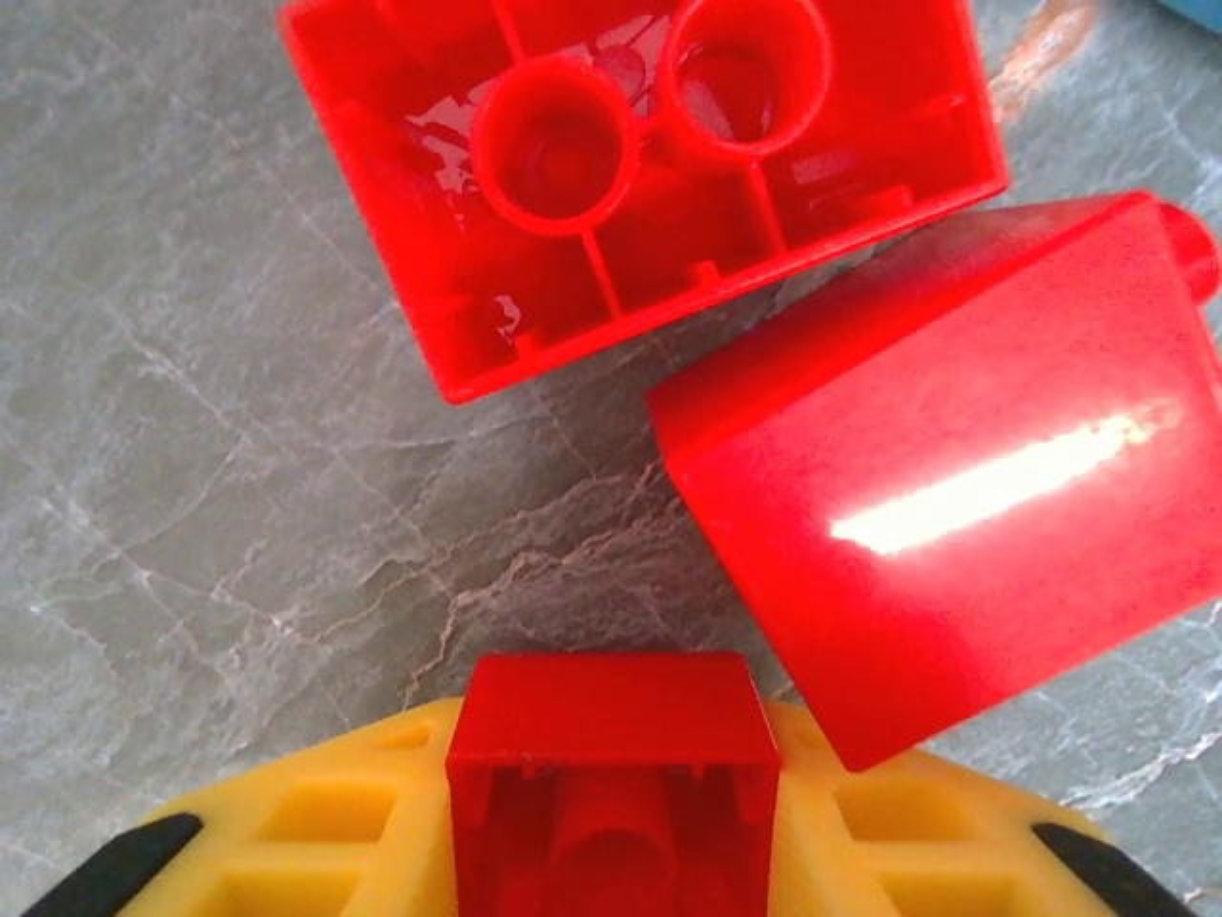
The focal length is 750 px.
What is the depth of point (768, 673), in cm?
9.5
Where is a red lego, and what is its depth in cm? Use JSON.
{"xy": [944, 469], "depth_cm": 5.7}
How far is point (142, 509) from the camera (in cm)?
8.9
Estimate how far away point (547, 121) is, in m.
0.071
